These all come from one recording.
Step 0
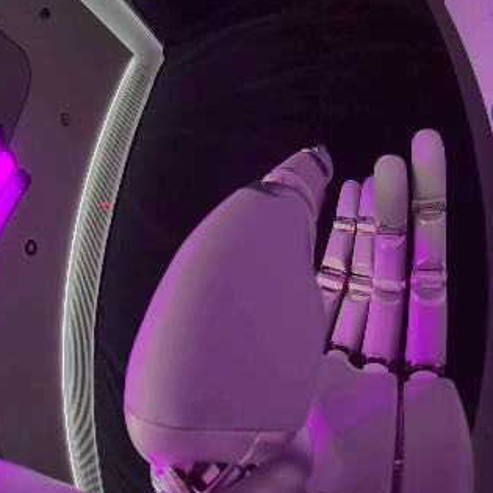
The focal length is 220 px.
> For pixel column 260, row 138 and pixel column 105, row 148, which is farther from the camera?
Pixel column 105, row 148.
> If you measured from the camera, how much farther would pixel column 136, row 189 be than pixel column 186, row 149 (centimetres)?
About 20 centimetres.
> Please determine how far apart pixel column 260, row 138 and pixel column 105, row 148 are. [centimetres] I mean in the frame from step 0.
About 117 centimetres.
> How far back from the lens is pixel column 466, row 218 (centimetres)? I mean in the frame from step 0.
About 40 centimetres.
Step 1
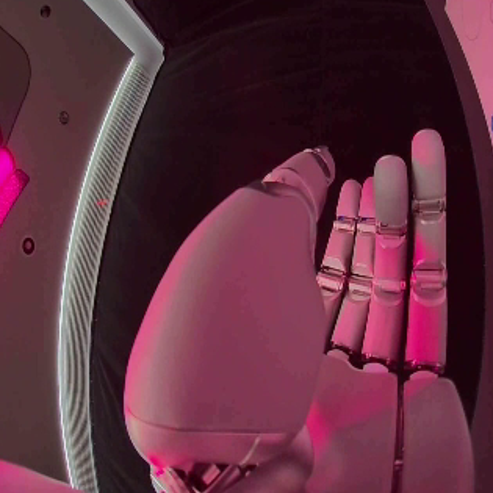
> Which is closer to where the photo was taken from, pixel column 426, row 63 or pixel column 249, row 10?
Pixel column 426, row 63.
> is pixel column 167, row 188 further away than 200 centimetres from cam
No.
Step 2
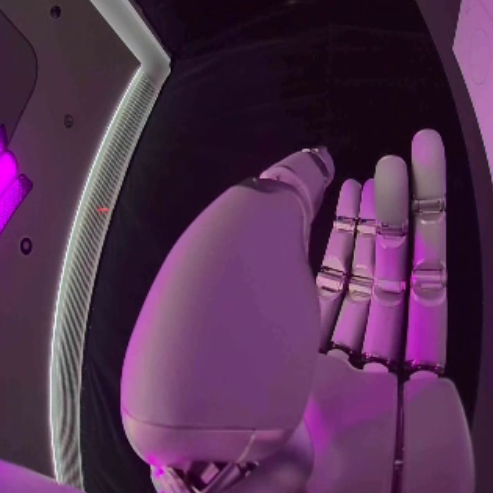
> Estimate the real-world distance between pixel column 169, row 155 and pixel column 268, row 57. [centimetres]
About 70 centimetres.
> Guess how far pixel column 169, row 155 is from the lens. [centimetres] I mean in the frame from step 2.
About 117 centimetres.
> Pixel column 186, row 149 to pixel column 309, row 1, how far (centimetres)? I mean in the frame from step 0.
About 92 centimetres.
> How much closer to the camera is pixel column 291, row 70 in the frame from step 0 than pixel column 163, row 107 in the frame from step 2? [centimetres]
56 centimetres.
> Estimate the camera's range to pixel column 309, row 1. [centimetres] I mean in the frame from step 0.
About 81 centimetres.
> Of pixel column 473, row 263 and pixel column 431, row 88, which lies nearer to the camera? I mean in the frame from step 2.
Pixel column 473, row 263.
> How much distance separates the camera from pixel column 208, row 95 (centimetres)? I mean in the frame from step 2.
About 113 centimetres.
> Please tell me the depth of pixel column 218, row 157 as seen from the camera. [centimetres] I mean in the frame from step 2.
About 97 centimetres.
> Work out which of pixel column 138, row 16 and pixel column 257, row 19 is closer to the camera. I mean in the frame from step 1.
Pixel column 257, row 19.
